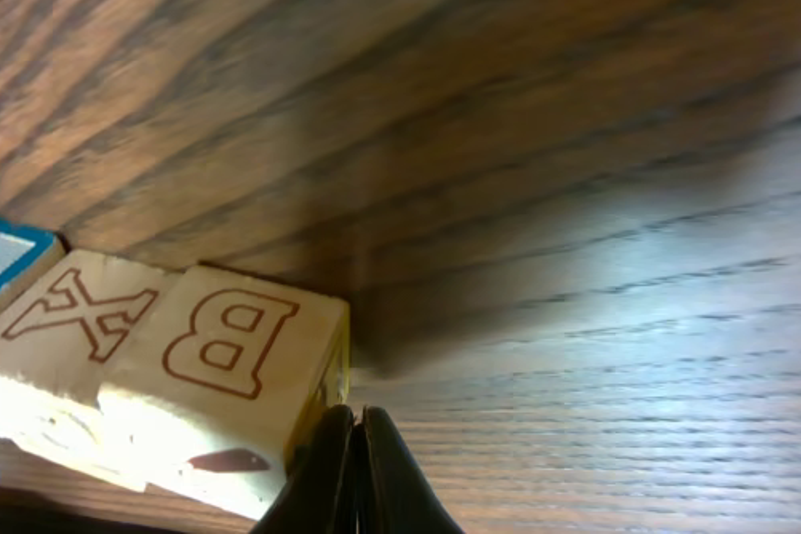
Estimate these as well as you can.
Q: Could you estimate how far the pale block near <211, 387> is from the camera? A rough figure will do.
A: approximately 8 cm
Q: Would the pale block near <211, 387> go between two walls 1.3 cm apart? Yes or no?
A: no
